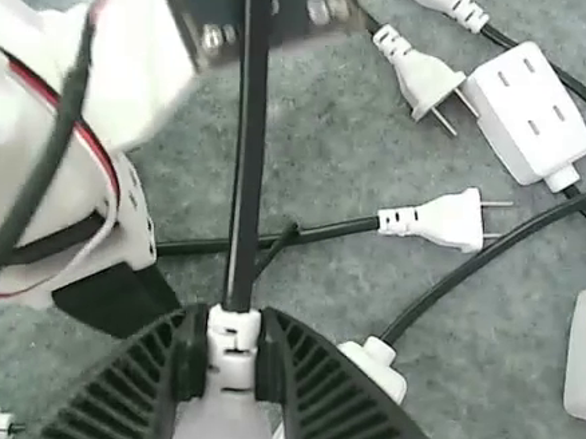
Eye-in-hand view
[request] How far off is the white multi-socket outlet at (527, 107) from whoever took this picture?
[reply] 23.4 cm
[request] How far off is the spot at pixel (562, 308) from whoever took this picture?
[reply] 23.9 cm
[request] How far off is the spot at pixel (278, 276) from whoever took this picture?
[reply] 23.5 cm
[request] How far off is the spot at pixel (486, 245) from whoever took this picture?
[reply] 24.3 cm
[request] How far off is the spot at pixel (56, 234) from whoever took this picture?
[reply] 14.0 cm
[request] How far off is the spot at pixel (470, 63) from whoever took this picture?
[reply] 25.9 cm
